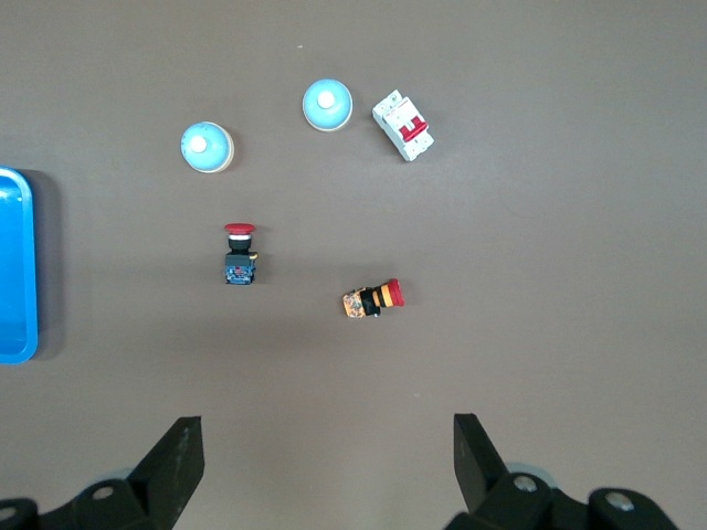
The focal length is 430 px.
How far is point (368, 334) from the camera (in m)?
0.593
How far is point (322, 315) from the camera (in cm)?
59.0
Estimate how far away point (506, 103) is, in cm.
54.9
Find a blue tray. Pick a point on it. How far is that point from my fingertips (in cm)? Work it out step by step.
Where the fingertips would meet: pixel (328, 422), depth: about 16.4 cm
Blue tray: pixel (18, 284), depth: about 58.5 cm
Ahead = object depth - fingertip depth = 58.5 - 16.4 = 42.1 cm
Right of the fingertips: about -45.6 cm
Down from the fingertips: about -3.5 cm
Straight-line distance = sqrt(ahead^2 + right^2 + down^2) = sqrt(42.1^2 + (-45.6)^2 + (-3.5)^2) = 62.2 cm
